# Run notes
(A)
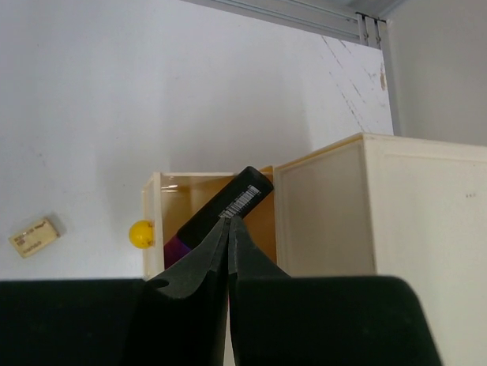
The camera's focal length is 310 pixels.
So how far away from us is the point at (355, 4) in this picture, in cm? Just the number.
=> 54.5
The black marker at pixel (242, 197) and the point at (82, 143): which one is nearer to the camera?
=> black marker at pixel (242, 197)
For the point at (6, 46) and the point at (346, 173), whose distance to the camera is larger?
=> point at (6, 46)
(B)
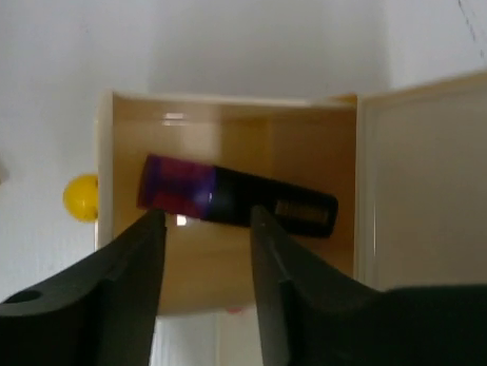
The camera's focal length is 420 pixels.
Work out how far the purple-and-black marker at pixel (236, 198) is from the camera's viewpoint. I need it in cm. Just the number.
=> 20.3
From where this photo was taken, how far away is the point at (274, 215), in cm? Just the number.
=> 21.1
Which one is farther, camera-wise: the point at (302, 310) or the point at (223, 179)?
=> point at (223, 179)
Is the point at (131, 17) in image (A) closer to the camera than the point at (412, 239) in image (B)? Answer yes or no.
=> no
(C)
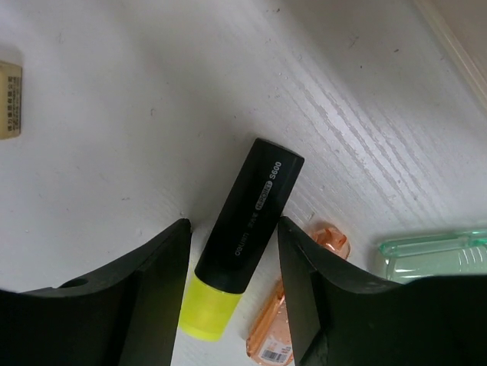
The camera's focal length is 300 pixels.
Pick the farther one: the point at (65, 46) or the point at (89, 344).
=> point at (65, 46)
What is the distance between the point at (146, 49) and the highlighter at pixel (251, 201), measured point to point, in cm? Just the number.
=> 7.9
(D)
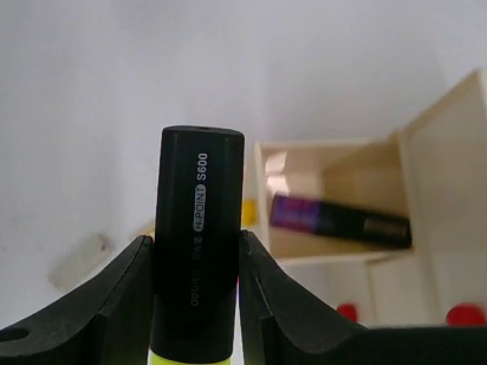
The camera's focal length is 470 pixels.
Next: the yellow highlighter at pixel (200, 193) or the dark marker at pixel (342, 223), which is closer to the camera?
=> yellow highlighter
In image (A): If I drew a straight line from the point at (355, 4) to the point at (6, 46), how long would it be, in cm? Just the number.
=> 52.7
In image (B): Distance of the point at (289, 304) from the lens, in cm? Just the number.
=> 7.0
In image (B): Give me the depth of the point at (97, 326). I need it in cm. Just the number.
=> 7.0
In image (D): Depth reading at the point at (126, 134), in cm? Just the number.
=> 43.4
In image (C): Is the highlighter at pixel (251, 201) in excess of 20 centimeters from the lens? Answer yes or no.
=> no
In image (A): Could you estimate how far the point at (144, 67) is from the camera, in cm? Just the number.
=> 34.7
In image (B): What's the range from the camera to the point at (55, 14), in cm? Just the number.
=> 25.4
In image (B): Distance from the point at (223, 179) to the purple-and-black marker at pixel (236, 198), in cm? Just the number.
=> 1.1
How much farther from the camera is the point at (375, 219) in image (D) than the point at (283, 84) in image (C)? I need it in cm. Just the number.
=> 21.4
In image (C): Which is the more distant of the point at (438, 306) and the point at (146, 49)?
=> point at (146, 49)
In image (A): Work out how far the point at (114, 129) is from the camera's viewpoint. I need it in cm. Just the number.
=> 32.4
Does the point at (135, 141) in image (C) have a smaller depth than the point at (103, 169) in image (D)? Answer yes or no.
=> yes
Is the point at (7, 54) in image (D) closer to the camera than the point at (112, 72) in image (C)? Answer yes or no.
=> no
